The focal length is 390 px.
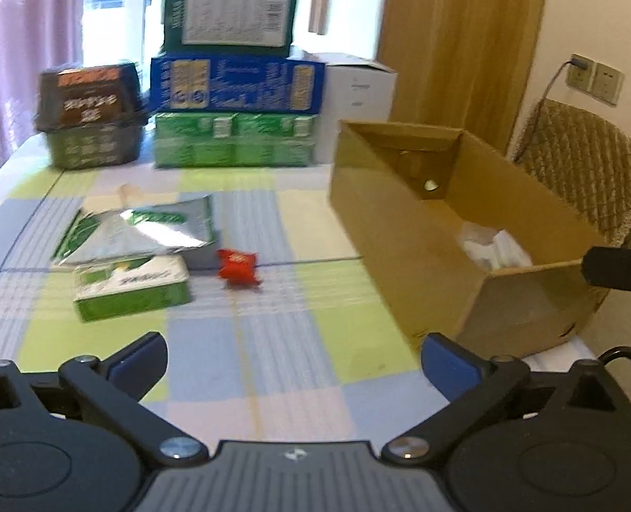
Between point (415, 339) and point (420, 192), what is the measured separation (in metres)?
0.326

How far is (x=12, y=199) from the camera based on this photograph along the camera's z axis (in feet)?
1.539

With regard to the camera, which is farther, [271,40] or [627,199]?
[627,199]

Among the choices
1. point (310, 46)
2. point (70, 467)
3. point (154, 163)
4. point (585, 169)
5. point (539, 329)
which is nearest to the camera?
point (70, 467)

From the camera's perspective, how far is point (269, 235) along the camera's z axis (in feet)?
1.638

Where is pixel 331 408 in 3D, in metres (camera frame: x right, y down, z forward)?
(0.015, 0.127, 0.307)

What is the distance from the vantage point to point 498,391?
7.8cm

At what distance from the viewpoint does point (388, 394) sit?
0.325 m

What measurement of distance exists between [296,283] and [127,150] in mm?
392

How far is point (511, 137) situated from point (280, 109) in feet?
2.571

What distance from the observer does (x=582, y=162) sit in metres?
0.753

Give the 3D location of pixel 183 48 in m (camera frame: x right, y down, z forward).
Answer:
(-0.195, -0.310, 0.500)

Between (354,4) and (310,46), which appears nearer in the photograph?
(354,4)

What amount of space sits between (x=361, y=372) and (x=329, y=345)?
42 millimetres

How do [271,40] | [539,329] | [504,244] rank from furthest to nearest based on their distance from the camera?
[271,40] > [504,244] > [539,329]

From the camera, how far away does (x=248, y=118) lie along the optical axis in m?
0.589

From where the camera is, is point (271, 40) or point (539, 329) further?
point (271, 40)

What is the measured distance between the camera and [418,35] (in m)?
0.771

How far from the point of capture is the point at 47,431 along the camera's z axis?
0.178 feet

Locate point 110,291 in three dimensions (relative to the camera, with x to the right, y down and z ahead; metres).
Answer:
(-0.194, 0.035, 0.335)

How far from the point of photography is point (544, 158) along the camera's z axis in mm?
860

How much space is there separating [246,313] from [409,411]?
185mm

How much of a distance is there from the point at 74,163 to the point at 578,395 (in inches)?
27.35
